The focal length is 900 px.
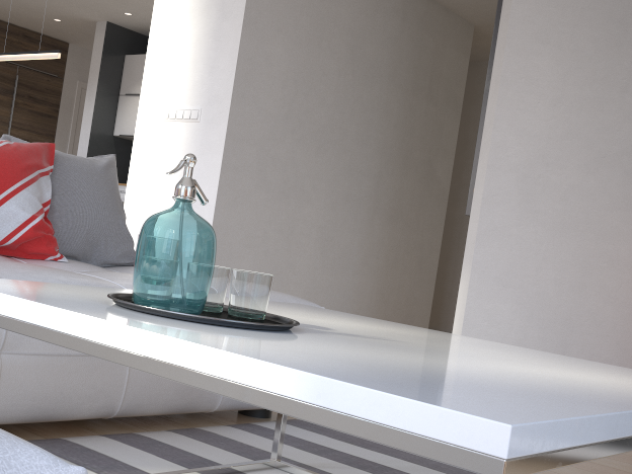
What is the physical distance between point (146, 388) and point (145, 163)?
2.98m

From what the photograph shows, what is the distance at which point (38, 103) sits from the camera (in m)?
9.49

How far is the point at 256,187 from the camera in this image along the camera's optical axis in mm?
5169

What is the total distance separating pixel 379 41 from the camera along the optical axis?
19.7 ft

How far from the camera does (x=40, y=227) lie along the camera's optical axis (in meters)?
2.81

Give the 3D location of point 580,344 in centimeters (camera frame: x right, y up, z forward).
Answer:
(135, -55, 472)

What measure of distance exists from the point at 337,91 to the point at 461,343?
4.04m

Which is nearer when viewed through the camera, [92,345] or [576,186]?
[92,345]

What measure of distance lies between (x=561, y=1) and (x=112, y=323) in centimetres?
405

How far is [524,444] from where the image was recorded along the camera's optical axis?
880 mm

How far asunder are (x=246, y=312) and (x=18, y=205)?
1481 millimetres

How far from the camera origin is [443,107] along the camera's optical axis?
6.75m

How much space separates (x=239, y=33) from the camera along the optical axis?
16.2 feet

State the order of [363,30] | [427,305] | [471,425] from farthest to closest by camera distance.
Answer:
[427,305] → [363,30] → [471,425]

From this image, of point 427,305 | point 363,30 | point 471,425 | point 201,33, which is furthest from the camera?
point 427,305

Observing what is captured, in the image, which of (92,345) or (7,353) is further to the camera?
(7,353)

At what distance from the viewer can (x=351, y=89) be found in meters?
5.81

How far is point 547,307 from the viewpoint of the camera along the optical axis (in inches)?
185

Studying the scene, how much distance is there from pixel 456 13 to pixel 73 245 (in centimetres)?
447

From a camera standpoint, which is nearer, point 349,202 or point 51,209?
point 51,209

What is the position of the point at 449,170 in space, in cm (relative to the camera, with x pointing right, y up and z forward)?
(100, 50, 693)

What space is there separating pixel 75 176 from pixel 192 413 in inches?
36.6

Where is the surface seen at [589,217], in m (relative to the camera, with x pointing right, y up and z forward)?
(1.39, 0.10, 4.73)
